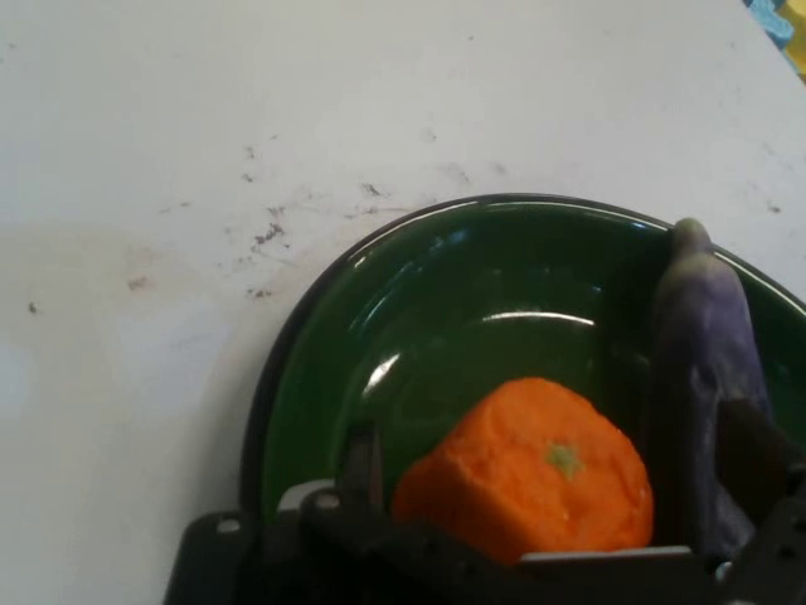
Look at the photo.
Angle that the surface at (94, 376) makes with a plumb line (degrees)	90
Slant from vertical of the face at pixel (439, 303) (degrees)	47
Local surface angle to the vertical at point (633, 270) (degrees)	35
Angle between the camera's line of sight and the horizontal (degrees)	49
